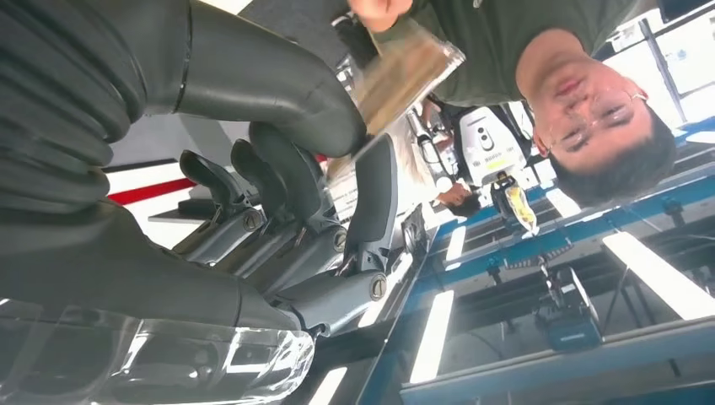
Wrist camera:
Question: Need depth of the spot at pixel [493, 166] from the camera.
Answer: It's about 67.2 inches away.

